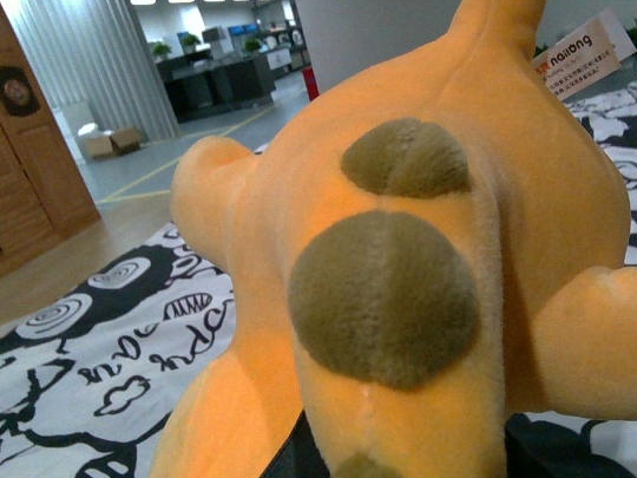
Is the distance from the camera to the spot at pixel 43,329 smaller than the distance from the camera to the spot at pixel 519,23? Return a boolean.
False
Could you tell me how far apart the spot at pixel 609,282 and the spot at pixel 151,315 really are?
My estimate is 0.732 m.
How much farther into the scene does the spot at pixel 151,315 lie than the spot at pixel 478,287?
0.689 m more distance.
How far from the spot at pixel 201,283 is the spot at pixel 43,329?
About 0.259 m, straight-line.
What distance separates the spot at pixel 201,283 from the camera?
Depth: 0.821 m.
How far from the camera would you say the spot at pixel 609,282 is?
Its depth is about 0.106 m.
What's the camera's distance to the spot at pixel 171,377?
Depth: 0.591 m.
